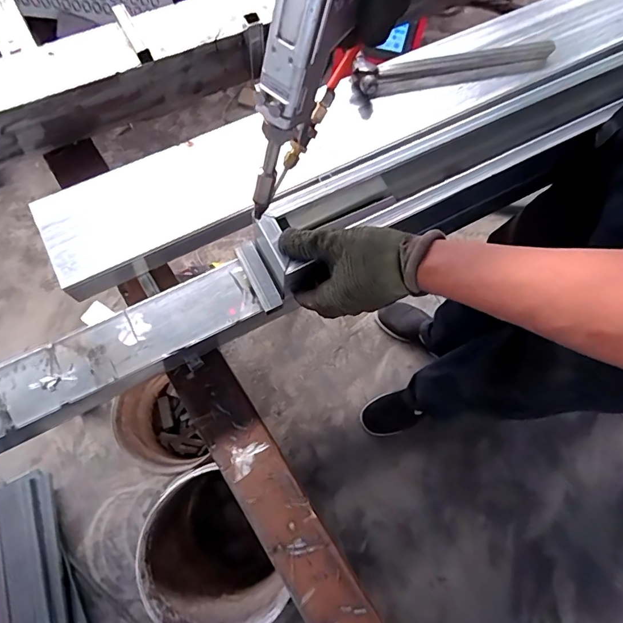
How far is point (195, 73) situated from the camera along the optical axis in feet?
2.220

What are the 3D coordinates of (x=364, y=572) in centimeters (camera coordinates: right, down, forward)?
(13.6, 68.1, 113.8)

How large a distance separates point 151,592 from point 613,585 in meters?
1.143

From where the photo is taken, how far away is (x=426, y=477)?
1.196 m

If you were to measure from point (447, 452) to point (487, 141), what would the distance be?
0.896 m

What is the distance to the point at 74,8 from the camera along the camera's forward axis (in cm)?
139.2

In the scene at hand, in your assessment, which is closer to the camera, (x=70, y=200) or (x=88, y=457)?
(x=70, y=200)

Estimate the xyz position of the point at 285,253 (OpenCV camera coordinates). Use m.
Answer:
(-0.028, -0.061, 0.448)

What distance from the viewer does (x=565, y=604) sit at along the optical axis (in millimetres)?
1131

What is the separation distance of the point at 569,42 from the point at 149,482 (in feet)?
4.393

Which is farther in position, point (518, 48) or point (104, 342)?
point (518, 48)

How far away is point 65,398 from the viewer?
49.2cm

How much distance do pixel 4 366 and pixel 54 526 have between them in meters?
0.787

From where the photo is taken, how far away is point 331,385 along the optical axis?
1257mm

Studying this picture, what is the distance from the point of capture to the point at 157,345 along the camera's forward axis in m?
0.515

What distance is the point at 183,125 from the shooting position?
145.6 centimetres

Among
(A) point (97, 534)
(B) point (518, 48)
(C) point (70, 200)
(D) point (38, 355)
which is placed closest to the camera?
(D) point (38, 355)

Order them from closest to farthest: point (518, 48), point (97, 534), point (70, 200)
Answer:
point (70, 200) < point (518, 48) < point (97, 534)

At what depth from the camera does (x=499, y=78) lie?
0.700 meters

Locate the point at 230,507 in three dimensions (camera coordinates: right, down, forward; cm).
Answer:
(-21.8, 52.5, 115.8)

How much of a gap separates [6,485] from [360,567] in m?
0.918

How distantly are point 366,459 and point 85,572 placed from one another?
76.3 cm
